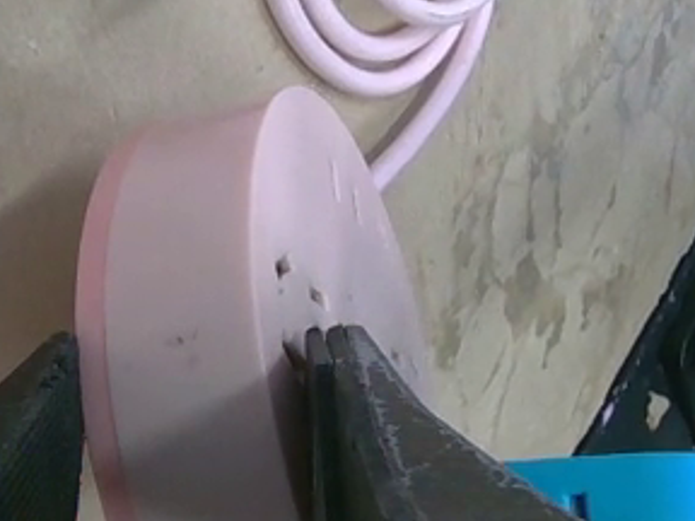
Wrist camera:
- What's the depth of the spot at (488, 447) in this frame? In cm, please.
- 36.0 centimeters.
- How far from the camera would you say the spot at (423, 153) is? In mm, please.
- 301 millimeters.
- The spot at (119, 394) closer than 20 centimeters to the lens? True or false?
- True.
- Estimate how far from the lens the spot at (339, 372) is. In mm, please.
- 125 millimeters.
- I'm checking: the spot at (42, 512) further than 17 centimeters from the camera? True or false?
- False.
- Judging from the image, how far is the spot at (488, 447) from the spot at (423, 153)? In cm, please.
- 11.3 centimeters.
